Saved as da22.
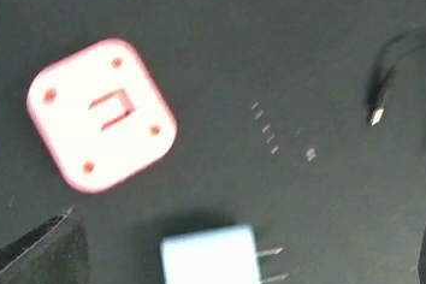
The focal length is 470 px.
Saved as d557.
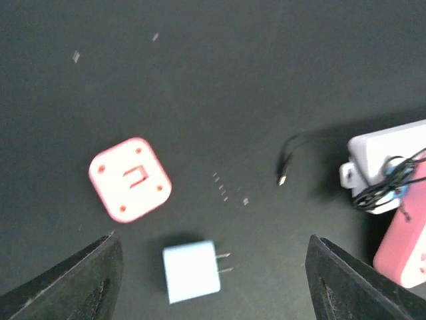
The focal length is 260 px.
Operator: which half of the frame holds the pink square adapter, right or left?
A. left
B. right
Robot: A
